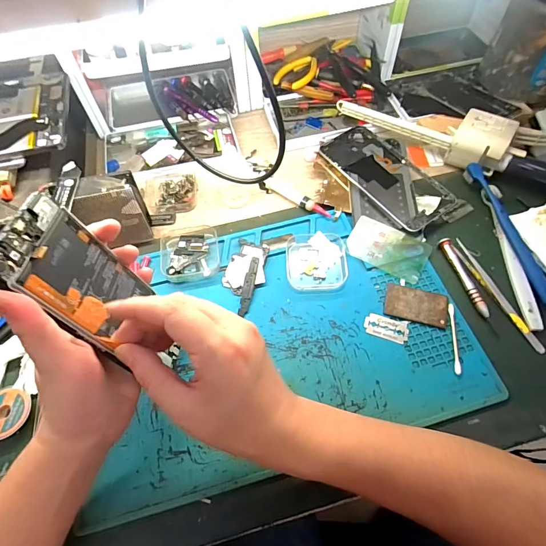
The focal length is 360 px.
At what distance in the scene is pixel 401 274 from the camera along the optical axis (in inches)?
15.36

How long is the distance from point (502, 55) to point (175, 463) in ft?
2.057

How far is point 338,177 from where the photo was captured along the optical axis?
454 millimetres

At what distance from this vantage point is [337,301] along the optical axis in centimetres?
37.7

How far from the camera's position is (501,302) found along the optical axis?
36.7 centimetres

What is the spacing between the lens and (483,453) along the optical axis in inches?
9.89

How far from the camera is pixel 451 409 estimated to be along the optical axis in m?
0.317

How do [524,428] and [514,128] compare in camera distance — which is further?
[514,128]

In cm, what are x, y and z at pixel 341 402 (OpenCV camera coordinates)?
(6.1, 11.7, 32.6)

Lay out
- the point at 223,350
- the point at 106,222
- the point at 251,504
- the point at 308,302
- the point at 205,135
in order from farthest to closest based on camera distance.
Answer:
1. the point at 205,135
2. the point at 308,302
3. the point at 251,504
4. the point at 106,222
5. the point at 223,350

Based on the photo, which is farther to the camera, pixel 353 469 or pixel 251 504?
pixel 251 504

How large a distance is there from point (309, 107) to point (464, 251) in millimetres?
306

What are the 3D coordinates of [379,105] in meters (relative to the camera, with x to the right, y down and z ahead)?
(0.160, -0.252, 0.546)

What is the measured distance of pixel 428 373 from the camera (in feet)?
1.103

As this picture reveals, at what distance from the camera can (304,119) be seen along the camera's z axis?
20.85 inches

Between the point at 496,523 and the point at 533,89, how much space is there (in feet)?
1.731

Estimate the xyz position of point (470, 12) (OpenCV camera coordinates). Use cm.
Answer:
(32.7, -43.1, 60.1)

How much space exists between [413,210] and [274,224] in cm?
16.2

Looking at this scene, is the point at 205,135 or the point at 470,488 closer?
the point at 470,488

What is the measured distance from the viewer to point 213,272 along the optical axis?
15.56 inches

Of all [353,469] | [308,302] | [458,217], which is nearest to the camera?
[353,469]

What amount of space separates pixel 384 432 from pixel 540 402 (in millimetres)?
172

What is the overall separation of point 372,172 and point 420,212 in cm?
7.9
